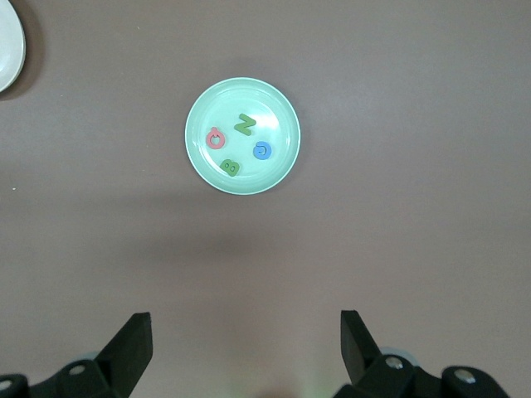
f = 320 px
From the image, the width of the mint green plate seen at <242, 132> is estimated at 0.197 m.
